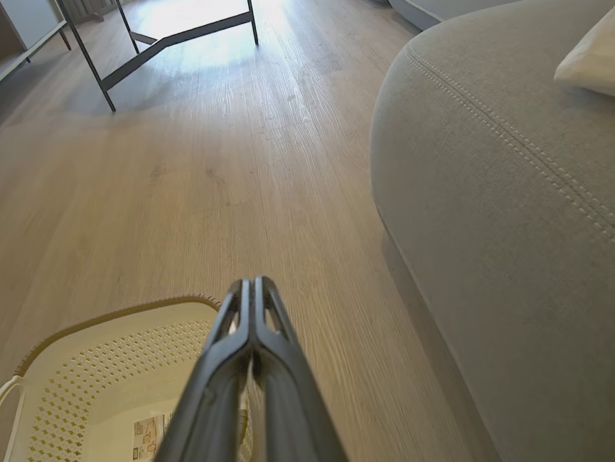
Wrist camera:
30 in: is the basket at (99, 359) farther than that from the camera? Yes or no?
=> No.
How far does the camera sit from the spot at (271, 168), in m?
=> Approximately 0.899 m.
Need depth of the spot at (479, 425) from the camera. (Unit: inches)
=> Approximately 18.3 in.
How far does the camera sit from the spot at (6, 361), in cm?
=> Approximately 58.7 cm.
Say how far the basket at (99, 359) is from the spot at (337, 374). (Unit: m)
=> Approximately 0.343 m.
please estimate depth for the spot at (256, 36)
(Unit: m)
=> Approximately 1.561 m.
